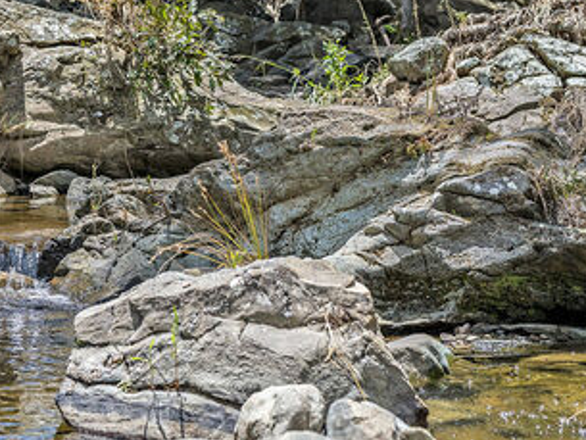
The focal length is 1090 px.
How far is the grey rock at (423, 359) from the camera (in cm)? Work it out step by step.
Opposite edges: (389, 351), (450, 351)
Physical size ≈ 27.7 cm
Size in the image = 450 − 389 = 61 px
Distance = focal length × physical size ÷ size in the image = 1090 × 27.7 ÷ 61 = 495.0 cm
